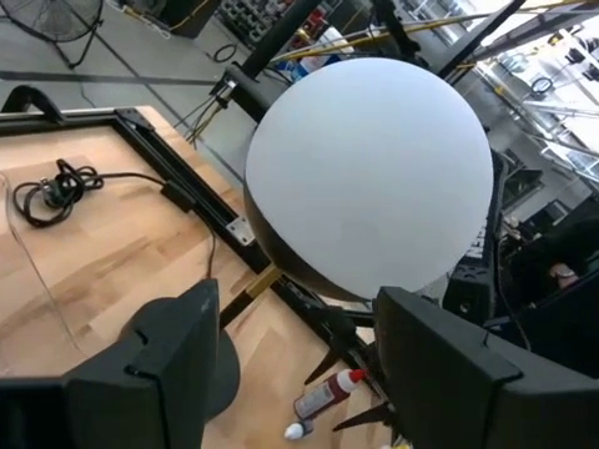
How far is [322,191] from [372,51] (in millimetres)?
1102

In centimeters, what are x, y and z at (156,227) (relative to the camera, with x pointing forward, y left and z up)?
(60.3, 22.0, -0.5)

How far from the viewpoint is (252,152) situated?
32.2 cm

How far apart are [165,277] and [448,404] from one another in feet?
1.699

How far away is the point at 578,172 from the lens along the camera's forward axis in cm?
450.2

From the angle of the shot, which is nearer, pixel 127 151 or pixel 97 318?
pixel 97 318

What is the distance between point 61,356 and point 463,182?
39.2 centimetres

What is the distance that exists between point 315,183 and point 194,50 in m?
4.514

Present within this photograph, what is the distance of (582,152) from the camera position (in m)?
4.463

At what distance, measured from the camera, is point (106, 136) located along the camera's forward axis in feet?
2.197

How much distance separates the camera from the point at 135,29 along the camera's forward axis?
3509mm

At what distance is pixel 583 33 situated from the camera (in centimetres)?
425.2

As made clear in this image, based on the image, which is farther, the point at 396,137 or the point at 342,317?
the point at 342,317

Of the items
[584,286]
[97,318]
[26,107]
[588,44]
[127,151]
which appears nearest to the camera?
[97,318]

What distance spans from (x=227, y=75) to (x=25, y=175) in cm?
65.1

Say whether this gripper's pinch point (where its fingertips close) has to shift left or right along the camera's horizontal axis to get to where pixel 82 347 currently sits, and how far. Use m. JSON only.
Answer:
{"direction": "left", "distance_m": 0.222}

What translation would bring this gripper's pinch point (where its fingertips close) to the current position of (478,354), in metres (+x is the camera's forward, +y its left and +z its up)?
(-0.039, -0.030, -0.002)

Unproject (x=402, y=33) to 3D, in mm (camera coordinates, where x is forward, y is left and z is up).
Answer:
(1135, -279, 525)

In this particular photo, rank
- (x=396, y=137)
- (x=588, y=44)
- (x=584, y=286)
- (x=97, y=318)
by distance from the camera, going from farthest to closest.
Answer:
(x=588, y=44) → (x=584, y=286) → (x=97, y=318) → (x=396, y=137)

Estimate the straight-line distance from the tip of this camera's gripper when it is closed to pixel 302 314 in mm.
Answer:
629

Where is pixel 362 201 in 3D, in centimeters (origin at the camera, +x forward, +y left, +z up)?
(30.0, -4.5, 1.7)

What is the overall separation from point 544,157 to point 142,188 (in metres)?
4.895

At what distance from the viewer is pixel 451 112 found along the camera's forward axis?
31.0 centimetres

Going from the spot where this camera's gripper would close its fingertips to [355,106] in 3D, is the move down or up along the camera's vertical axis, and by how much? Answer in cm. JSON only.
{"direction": "up", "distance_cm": 10.7}

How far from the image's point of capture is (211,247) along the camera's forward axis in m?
0.670

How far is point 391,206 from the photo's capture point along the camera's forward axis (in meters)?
0.303

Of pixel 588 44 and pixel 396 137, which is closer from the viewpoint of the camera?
pixel 396 137
